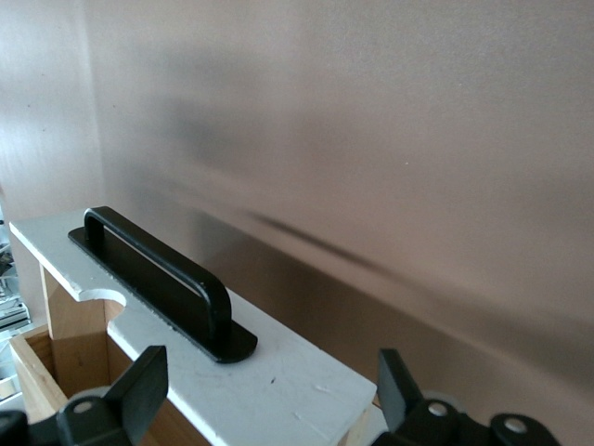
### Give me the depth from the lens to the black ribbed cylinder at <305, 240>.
Not in this picture.

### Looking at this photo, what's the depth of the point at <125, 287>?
0.242 metres.

